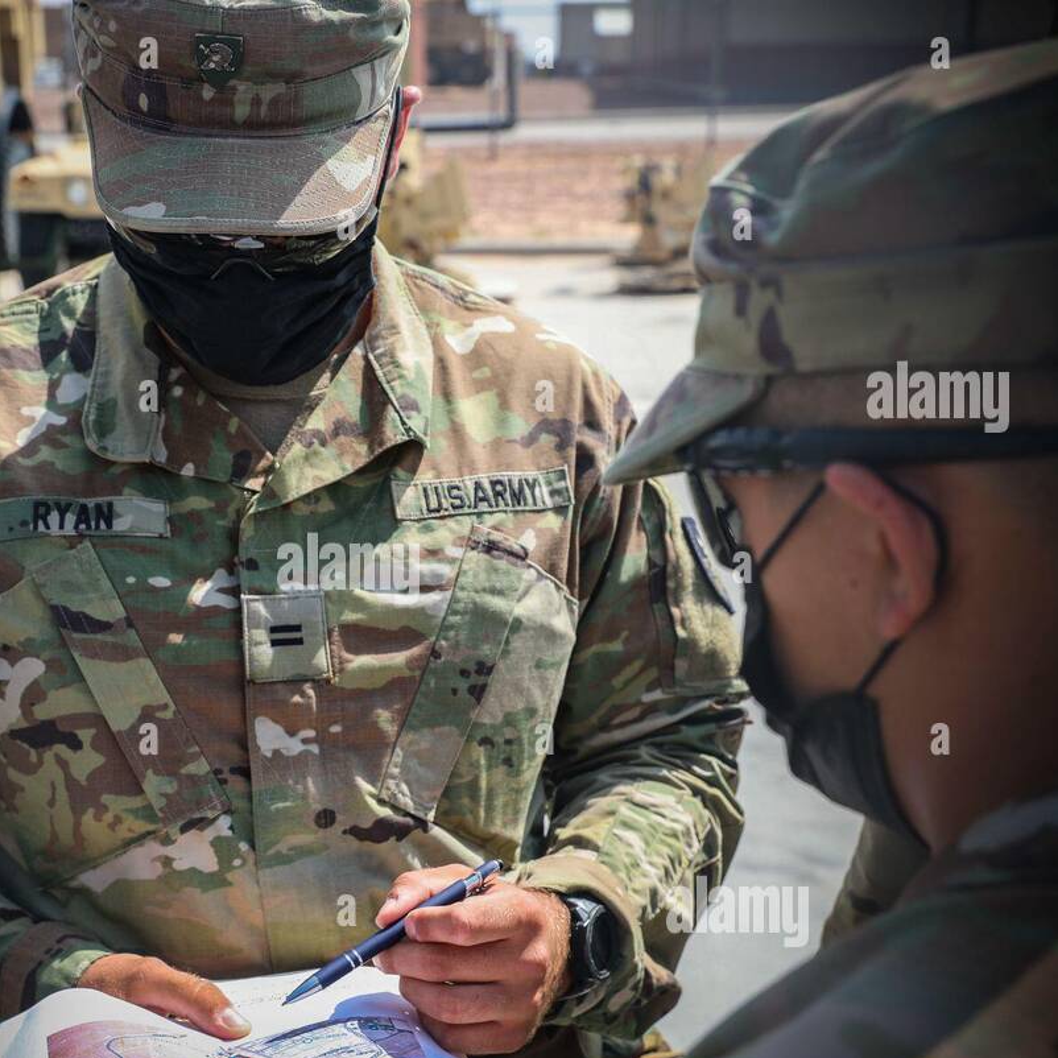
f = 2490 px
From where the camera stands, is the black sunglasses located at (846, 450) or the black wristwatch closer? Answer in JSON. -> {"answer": "black sunglasses"}
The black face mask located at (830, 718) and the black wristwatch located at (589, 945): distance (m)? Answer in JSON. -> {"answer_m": 0.292}
